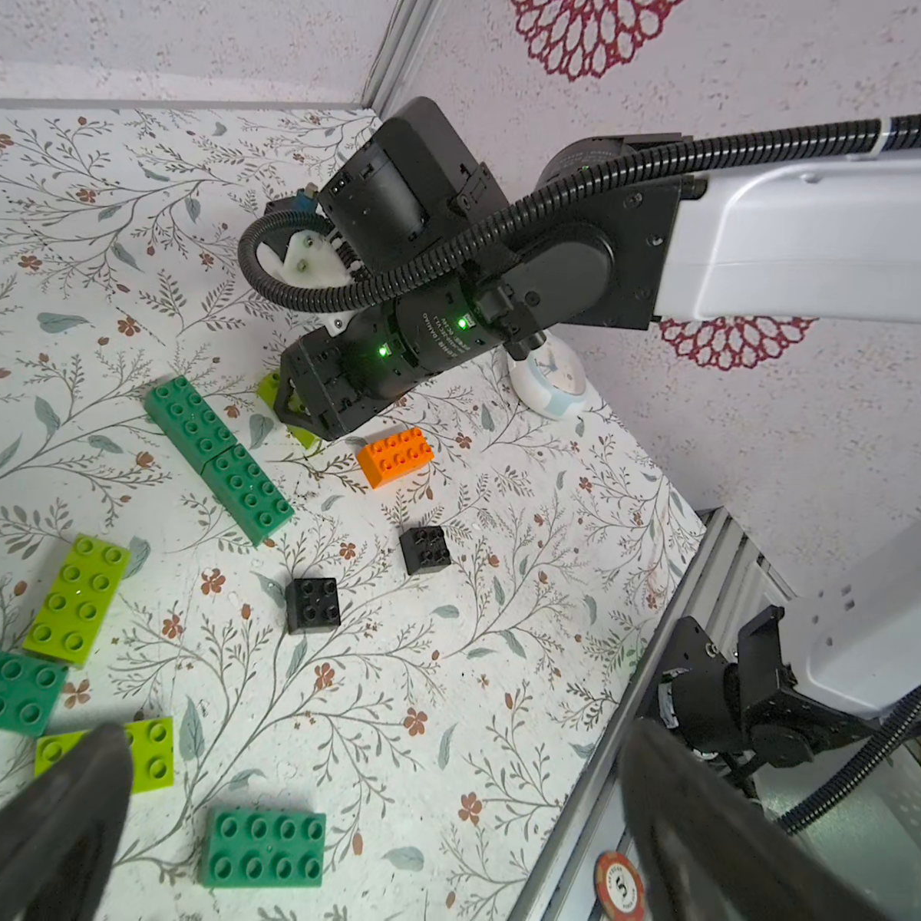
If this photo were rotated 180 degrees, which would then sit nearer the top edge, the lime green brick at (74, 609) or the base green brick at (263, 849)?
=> the base green brick
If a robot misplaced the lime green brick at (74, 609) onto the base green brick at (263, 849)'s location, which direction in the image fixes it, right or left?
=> left
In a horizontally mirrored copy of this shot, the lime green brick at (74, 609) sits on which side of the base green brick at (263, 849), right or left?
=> right
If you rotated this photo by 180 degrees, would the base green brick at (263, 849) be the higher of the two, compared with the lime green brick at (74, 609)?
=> yes
